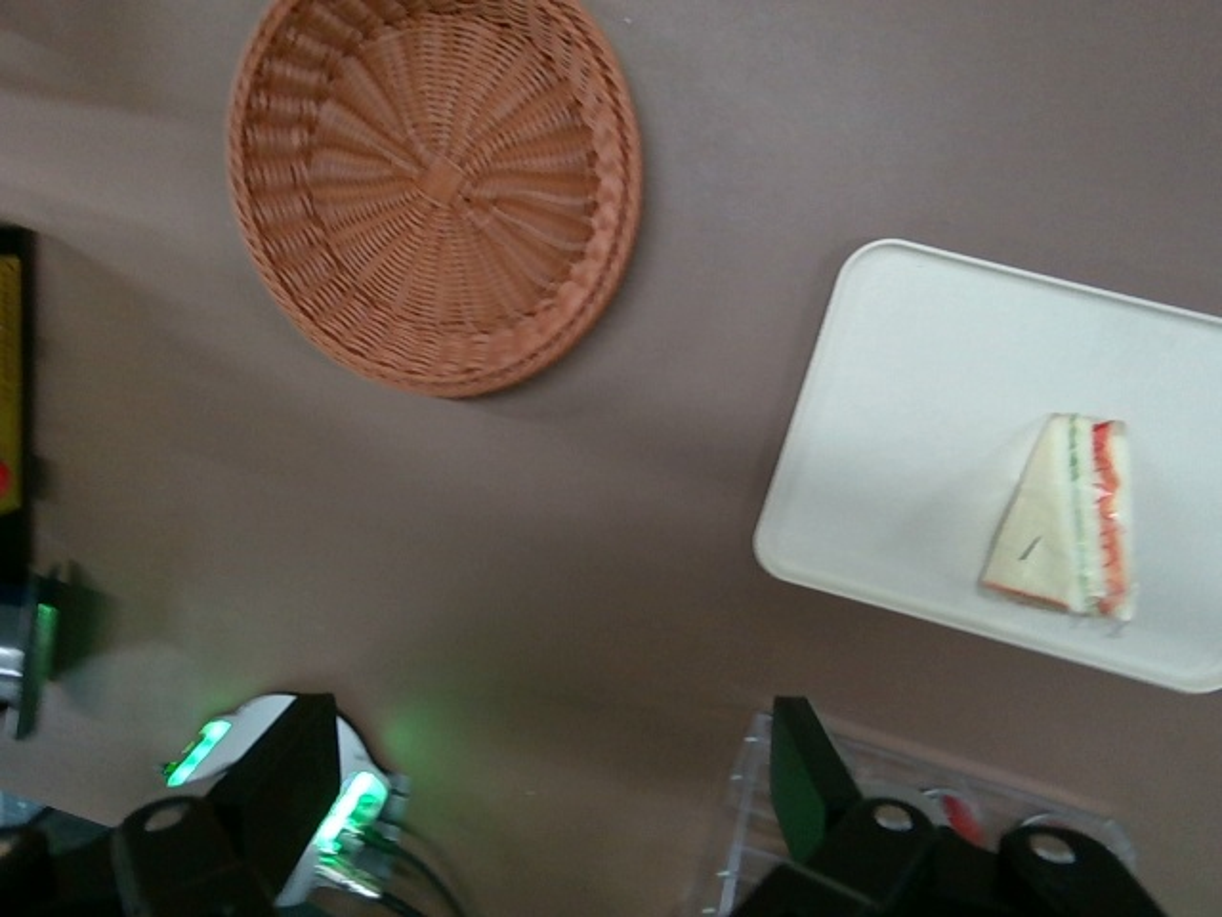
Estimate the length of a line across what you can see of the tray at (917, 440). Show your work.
True size ≈ 26.9 cm
Edges: (981, 635), (1077, 285)
Size in pixels = √((1077 − 981)² + (635 − 285)²) = 363 px
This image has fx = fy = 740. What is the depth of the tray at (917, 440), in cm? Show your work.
Distance = focal length × true size ÷ size in pixels = 740 × 26.9 ÷ 363 = 54.8 cm
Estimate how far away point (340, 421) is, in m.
0.617
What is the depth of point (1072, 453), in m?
0.503
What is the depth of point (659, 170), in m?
0.519
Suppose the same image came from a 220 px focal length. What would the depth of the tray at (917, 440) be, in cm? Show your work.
Distance = focal length × true size ÷ size in pixels = 220 × 26.9 ÷ 363 = 16.3 cm
